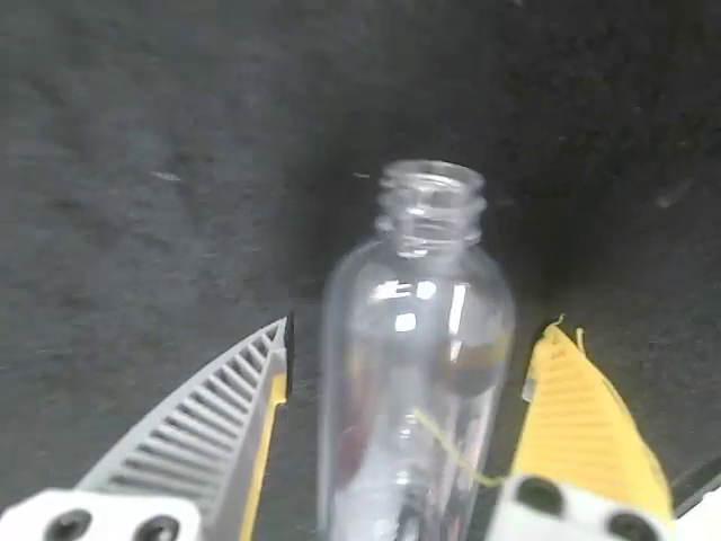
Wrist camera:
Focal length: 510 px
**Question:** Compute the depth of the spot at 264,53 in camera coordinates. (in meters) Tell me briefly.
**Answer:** Approximately 0.105 m.

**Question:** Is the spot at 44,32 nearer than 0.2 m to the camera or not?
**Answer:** yes

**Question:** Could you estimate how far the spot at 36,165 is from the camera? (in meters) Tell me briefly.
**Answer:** Estimated at 0.118 m.

